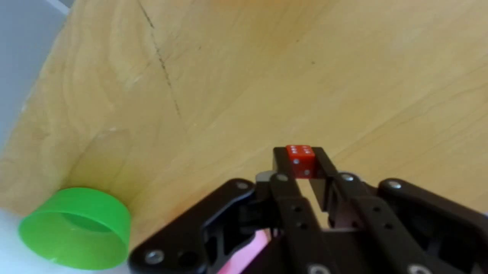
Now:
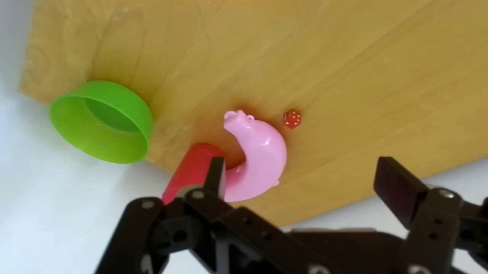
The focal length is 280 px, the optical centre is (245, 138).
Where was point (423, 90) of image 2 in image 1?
hidden
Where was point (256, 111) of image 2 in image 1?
hidden
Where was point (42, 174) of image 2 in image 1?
out of view
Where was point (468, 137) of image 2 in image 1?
hidden
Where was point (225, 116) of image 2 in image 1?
hidden
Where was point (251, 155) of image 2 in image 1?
hidden
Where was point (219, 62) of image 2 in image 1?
[203, 169]
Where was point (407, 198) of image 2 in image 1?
on the gripper
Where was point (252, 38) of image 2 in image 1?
[235, 150]
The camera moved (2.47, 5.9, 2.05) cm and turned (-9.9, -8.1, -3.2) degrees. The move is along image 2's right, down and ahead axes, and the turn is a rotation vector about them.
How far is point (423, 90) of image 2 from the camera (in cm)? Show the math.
In image 1: hidden, so can't triangulate
Estimated depth ≈ 28.2 cm
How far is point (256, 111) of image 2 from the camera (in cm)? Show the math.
In image 1: hidden, so can't triangulate
Estimated depth ≈ 34.3 cm
